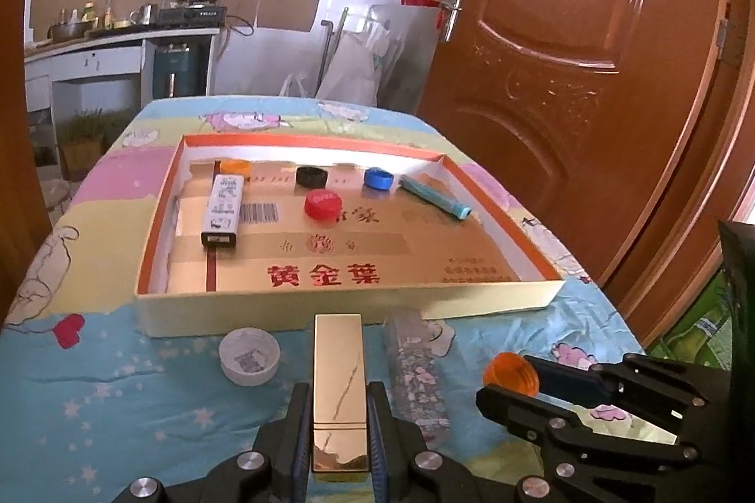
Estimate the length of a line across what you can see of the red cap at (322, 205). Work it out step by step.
Physical size ≈ 2.9 cm
Edge pixels: (304, 205), (341, 205)
Apparent size = 341 − 304 = 37 px
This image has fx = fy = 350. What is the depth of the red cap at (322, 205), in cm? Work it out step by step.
Distance from the camera = focal length × physical size / apparent size = 350 × 2.9 / 37 = 27.4 cm
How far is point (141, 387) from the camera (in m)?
0.150
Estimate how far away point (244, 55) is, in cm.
156.0
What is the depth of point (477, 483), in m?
0.073
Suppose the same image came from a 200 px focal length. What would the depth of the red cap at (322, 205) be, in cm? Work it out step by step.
Distance from the camera = focal length × physical size / apparent size = 200 × 2.9 / 37 = 15.7 cm
